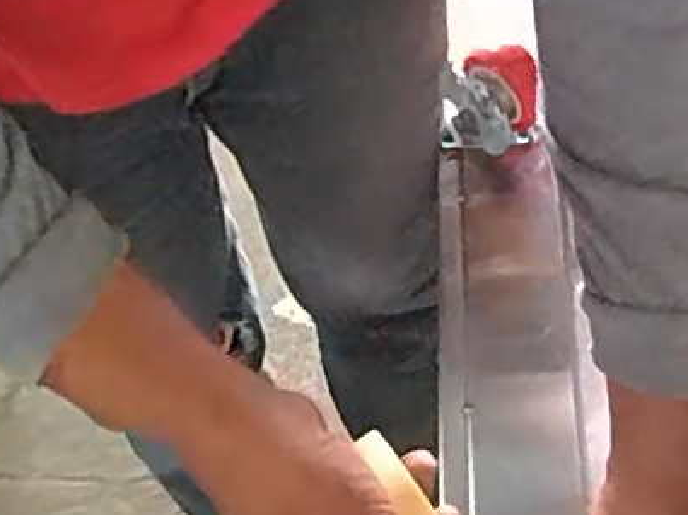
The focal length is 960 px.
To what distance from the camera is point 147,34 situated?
52.8 cm

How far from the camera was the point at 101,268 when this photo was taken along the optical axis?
1.343ft

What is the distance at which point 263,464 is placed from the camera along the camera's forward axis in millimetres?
396

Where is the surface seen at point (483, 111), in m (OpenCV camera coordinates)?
(0.094, -0.096, 0.636)

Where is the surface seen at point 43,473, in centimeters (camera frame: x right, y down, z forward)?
(-35.7, 27.2, 130.0)

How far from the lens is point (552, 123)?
1.332 feet

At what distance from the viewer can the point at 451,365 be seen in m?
0.600

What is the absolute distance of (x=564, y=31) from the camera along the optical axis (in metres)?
0.379

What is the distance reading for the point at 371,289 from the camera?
737 millimetres

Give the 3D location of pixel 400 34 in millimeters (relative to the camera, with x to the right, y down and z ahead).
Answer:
(37, -131, 584)

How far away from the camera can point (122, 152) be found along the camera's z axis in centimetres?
67.5

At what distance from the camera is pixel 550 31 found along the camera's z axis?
1.270 ft
